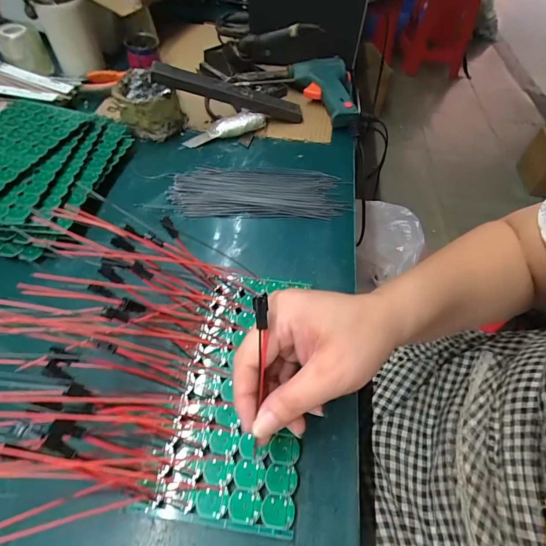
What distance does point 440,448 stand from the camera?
1.047 feet

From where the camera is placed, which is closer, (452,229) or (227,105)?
(227,105)

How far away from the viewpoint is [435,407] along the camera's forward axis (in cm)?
36.1

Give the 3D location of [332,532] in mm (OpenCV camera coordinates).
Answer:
(40, 173, 229)

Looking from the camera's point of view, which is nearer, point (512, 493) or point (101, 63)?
point (512, 493)

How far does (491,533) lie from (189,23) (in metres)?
0.945

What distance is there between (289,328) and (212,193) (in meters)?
0.268

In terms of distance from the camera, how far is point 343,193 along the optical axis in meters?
0.431

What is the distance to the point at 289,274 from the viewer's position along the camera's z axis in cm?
34.6

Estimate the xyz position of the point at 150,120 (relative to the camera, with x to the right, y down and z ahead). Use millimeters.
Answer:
(-169, -210, 474)

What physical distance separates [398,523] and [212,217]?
35.6cm

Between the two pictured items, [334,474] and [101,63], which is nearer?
[334,474]

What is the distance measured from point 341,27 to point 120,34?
43.2 centimetres

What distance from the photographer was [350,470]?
0.823ft

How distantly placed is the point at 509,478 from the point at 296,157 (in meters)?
0.412

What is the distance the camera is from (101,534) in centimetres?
22.5

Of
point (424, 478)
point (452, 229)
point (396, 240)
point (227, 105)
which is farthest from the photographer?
point (452, 229)

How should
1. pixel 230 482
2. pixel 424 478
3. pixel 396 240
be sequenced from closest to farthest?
pixel 230 482 < pixel 424 478 < pixel 396 240

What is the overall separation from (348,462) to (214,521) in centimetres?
10.1

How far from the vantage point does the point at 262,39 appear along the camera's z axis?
0.523 metres

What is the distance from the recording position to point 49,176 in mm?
380

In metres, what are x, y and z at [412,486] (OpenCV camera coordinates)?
(0.130, 0.198, 0.319)

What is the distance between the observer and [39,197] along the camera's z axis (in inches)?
14.29
